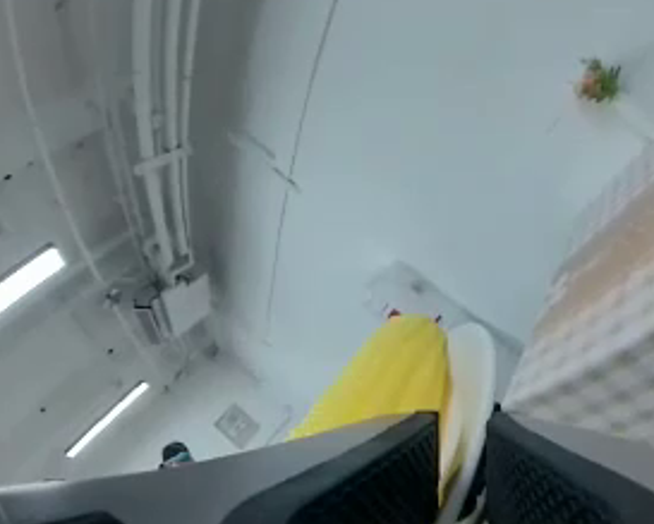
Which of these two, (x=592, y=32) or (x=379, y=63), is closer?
(x=592, y=32)

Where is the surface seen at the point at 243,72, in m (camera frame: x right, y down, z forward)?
(-0.568, -1.123, 2.162)

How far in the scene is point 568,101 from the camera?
0.981m

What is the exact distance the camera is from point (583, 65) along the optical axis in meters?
0.879

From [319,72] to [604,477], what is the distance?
1.949m

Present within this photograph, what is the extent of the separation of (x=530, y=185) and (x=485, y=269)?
1.837ft

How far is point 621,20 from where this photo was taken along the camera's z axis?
712 millimetres

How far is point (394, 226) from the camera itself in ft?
6.494

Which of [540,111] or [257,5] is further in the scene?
[257,5]

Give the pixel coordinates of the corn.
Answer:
[374,381]

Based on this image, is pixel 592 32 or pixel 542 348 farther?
pixel 592 32

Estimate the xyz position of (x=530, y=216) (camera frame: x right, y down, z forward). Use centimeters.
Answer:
(84.2, -19.0, 135.0)

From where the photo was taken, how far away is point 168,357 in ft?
17.412

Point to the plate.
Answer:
[470,391]

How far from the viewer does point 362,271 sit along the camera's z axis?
2.441m

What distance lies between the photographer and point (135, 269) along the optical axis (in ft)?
11.881

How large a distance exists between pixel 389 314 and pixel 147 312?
2.746 meters

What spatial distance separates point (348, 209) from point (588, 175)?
4.493ft

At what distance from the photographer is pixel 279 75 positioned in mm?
1948
